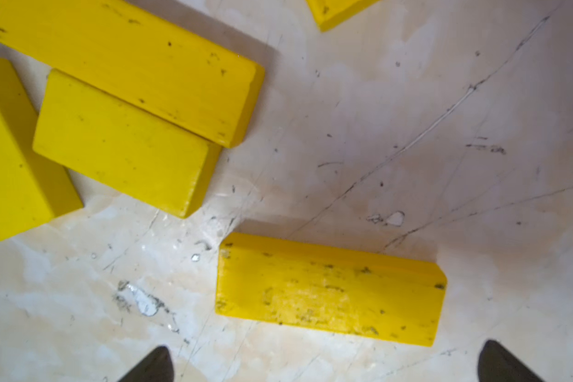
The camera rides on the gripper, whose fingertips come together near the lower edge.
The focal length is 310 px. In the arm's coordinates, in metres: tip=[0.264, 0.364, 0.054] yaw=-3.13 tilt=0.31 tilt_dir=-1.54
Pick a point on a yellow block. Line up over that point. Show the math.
Yellow block: at (63, 22)
Going straight down, the gripper lands at: (318, 317)
Offset right in the image ~ -0.091 m
Offset up in the image ~ 0.103 m
Image right, in the arm's axes = (cos(yaw), sin(yaw)) = (cos(-3.13), sin(-3.13)) = (-1.000, -0.012)
Image up, in the arm's axes = (-sin(yaw), cos(yaw)) = (0.012, -1.000)
Move = offset right * image right + offset up * image up = -0.091 * (-1.000, -0.012) + 0.103 * (0.012, -1.000) = (0.092, -0.102) m
New position = tip + move = (0.264, 0.364) + (0.092, -0.102) = (0.356, 0.262) m
Distance to move = sqrt(0.092**2 + (-0.102)**2) = 0.137 m
Lined up before the move (within 0.02 m)? 0.137 >= 0.02, so no
